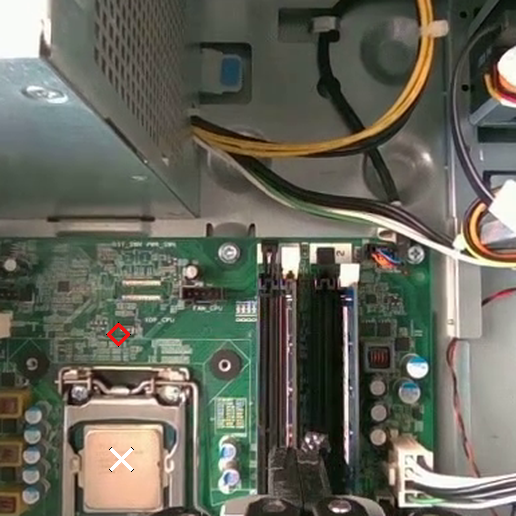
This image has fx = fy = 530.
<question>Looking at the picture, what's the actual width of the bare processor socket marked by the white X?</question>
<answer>0.031m</answer>
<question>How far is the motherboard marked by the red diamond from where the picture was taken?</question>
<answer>0.206m</answer>
